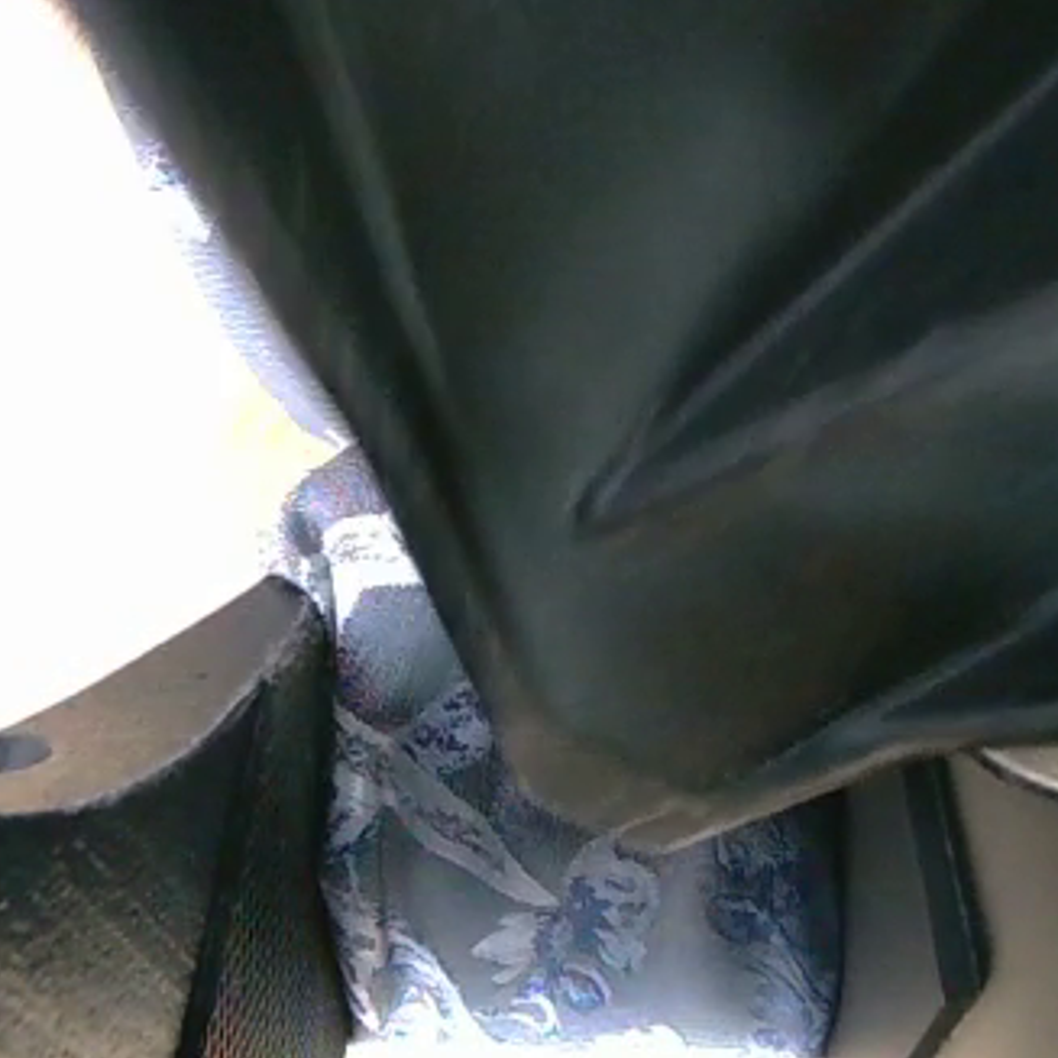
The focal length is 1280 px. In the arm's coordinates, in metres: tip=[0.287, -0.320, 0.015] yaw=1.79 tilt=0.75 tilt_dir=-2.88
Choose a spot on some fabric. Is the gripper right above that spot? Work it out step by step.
Fabric: at (496, 920)
Going straight down, the gripper lands at: (595, 508)
Error right in the image ≈ -0.006 m
Error up in the image ≈ -0.024 m
Image right, in the arm's axes = (cos(yaw), sin(yaw)) = (cos(1.79), sin(1.79)) = (-0.217, 0.976)
Image up, in the arm's axes = (-sin(yaw), cos(yaw)) = (-0.976, -0.217)
Move = error right × image right + error up × image up = -0.006 × (-0.217, 0.976) + (-0.024) × (-0.976, -0.217) = (0.025, -0.001) m
Goal = tip + move = (0.287, -0.320) + (0.025, -0.001) = (0.312, -0.321) m
Distance to move = √(0.025² + (-0.001)²) = 0.025 m
Lined up (within 0.02 m)? 0.025 ≥ 0.02, so no
